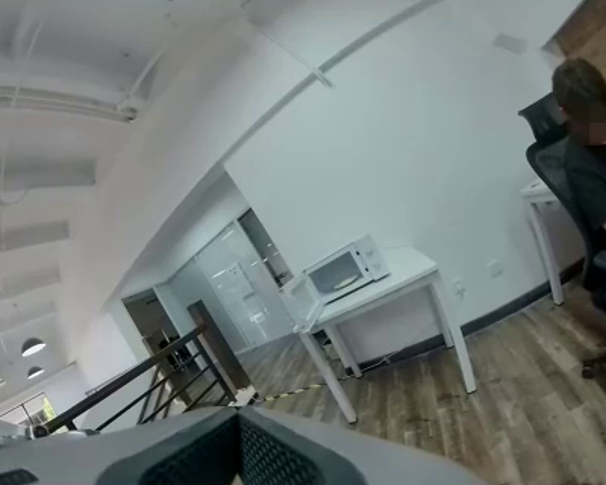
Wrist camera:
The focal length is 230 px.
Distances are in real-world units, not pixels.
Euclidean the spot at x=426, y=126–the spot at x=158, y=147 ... 2.3 meters
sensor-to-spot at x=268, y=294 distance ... 4.2 meters
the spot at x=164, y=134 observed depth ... 2.0 meters
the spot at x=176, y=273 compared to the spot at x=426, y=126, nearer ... the spot at x=426, y=126
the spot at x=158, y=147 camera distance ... 2.0 meters
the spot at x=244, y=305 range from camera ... 4.4 meters
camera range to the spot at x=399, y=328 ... 1.7 meters
